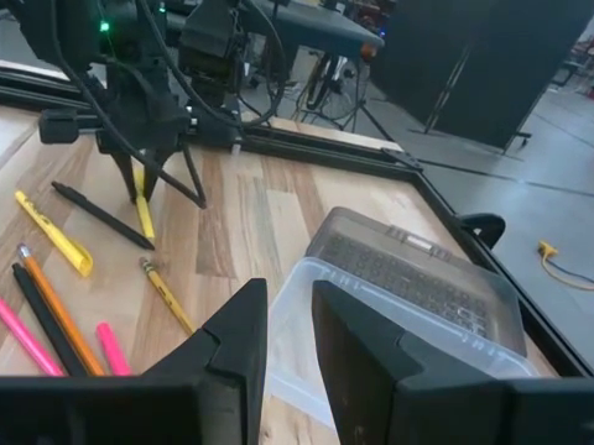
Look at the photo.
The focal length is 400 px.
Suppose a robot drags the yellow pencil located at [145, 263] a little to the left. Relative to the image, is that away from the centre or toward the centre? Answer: away from the centre
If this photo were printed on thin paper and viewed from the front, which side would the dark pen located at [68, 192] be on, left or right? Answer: left
